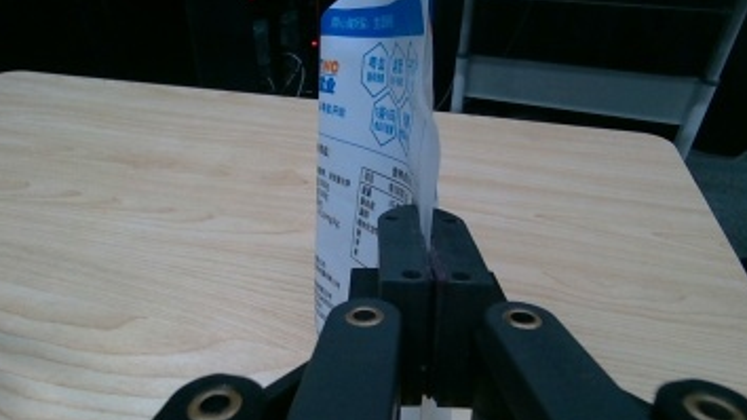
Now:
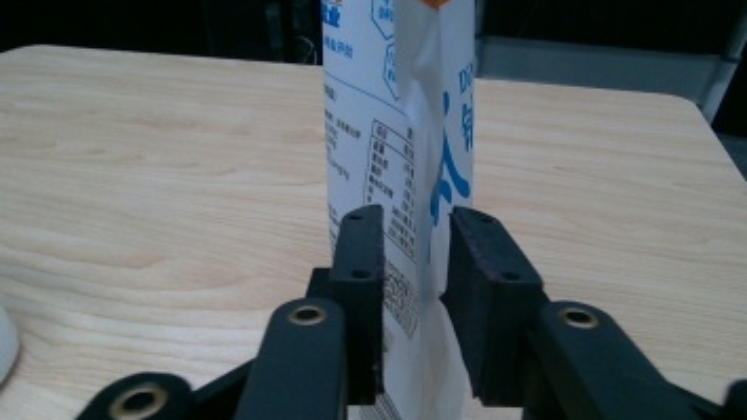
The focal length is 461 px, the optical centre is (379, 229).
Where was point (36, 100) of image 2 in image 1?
[12, 133]
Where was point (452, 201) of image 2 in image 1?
moved
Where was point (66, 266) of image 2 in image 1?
[33, 327]
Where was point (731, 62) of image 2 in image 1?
[710, 85]
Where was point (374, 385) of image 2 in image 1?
on the gripper
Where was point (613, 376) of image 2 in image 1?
on the gripper
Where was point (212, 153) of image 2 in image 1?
[190, 196]
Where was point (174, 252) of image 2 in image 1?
[146, 310]
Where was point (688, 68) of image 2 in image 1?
[670, 90]
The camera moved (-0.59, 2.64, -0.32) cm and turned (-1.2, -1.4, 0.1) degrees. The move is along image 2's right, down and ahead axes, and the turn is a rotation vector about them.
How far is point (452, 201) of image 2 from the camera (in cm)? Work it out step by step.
In image 1: it moved, so can't triangulate
Depth ~ 10.5 cm
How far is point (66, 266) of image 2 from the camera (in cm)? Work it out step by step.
In image 1: (33, 327)
Lens distortion: small
Corrected for the turn = (33, 327) rotated by (1.2, 1.4, -0.1) degrees = (52, 316)
Shift in y = 316 - 266 = 50 px
Pixels from centre = 316 - 229 = 87 px
Depth = (focal length * move down - pixels from centre * move ahead) / shift = (461 * 2.64 - 87 * (-0.32)) / 50 = (1217.04 - (-27.84)) / 50 = 1244.88 / 50 = 24.9 cm
